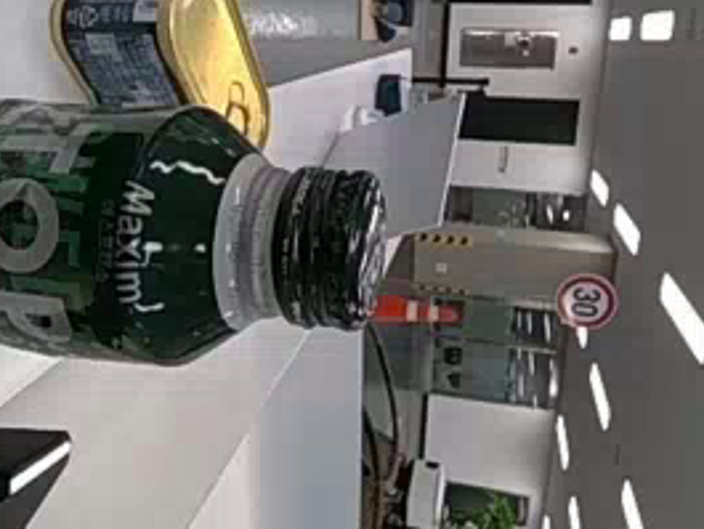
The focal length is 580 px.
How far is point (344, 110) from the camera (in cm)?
107.2
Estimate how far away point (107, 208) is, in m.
0.12
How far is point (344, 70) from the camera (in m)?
1.05
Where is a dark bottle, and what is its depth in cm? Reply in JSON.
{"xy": [99, 235], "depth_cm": 11.9}
